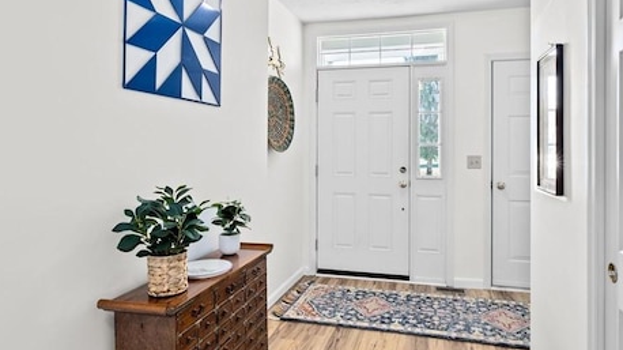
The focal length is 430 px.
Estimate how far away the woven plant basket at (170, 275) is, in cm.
127.7
